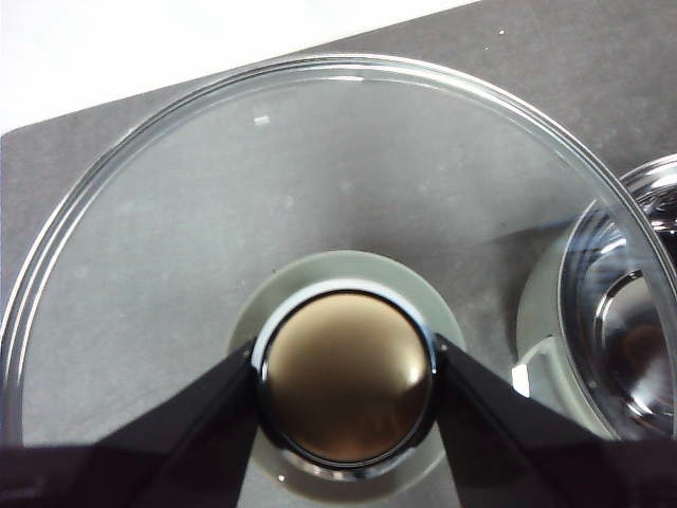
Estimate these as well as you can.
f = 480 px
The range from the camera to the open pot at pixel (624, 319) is 15.1 in.
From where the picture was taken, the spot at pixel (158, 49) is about 21.4 in away.
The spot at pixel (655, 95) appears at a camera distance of 20.2 in.
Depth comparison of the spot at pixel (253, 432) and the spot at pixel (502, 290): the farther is the spot at pixel (502, 290).
